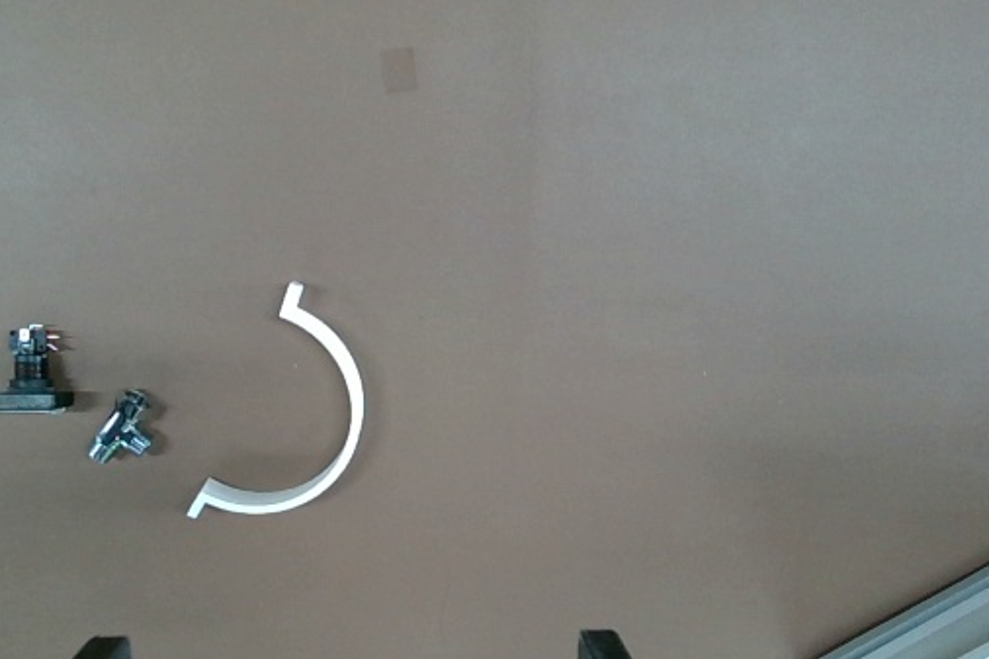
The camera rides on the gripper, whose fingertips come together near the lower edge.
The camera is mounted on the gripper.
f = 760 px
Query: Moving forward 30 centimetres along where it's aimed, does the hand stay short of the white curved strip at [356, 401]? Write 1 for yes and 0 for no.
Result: 1
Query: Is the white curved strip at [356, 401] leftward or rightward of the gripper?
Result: Left
